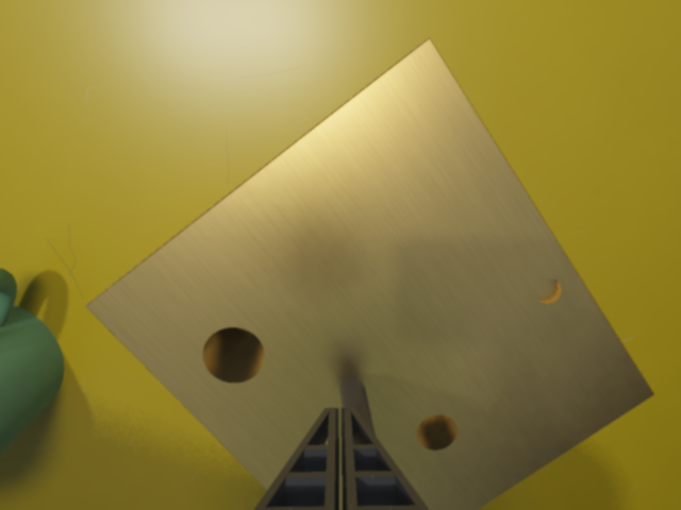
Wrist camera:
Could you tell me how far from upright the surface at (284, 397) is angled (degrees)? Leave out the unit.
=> 90
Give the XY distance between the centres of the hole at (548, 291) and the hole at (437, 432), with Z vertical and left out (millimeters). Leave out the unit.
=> 82
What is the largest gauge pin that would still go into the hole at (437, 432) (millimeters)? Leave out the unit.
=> 19
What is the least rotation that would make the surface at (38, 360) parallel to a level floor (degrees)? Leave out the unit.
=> 90
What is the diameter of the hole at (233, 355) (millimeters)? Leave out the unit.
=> 26
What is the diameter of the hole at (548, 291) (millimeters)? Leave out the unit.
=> 11
